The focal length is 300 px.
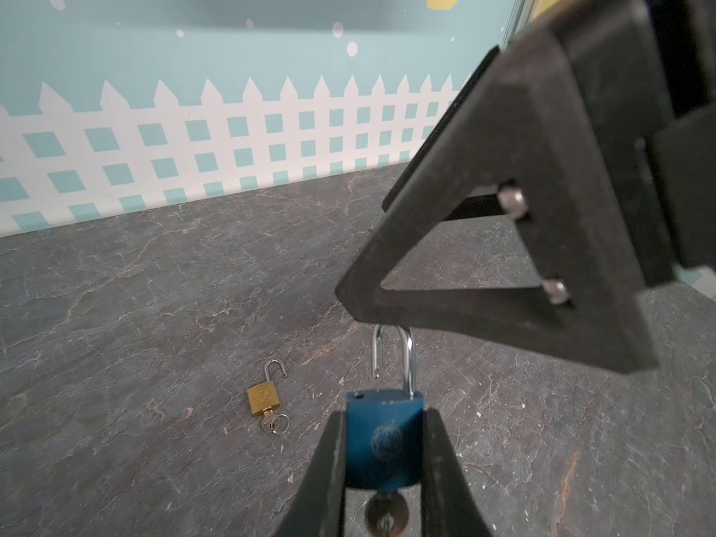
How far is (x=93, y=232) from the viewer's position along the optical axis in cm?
44.7

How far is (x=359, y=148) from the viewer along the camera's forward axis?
65.0 centimetres

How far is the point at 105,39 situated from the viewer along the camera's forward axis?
0.390m

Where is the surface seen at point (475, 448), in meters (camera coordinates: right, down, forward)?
(0.113, 0.160, 0.283)

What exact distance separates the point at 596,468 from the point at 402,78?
2.114ft

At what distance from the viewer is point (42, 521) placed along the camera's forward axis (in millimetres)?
242

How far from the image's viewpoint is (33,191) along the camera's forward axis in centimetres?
45.2

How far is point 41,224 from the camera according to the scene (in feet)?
1.572

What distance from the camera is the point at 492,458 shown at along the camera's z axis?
10.90 inches

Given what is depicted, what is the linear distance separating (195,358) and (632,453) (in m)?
0.453

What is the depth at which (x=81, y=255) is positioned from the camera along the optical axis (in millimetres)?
417

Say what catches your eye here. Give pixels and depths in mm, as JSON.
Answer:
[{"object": "key", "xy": [387, 511], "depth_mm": 90}, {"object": "blue padlock", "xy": [384, 442], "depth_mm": 91}, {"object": "small brass padlock", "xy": [263, 397], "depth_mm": 295}]

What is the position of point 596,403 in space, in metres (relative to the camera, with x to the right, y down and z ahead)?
(0.265, 0.140, 0.316)

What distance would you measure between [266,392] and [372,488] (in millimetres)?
234

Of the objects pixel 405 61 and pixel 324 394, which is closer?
pixel 324 394

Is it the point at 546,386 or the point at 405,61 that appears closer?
the point at 546,386

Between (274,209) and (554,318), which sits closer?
(554,318)

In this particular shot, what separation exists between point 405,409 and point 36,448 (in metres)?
0.346
